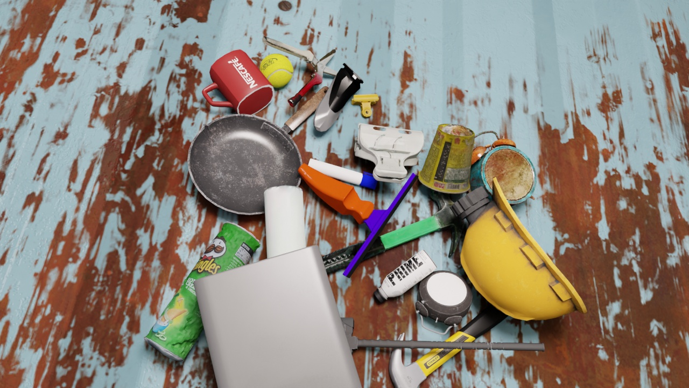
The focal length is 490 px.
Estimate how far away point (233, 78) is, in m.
0.91
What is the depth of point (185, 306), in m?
0.75
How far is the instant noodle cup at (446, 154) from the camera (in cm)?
91.6
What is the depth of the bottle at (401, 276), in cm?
85.2
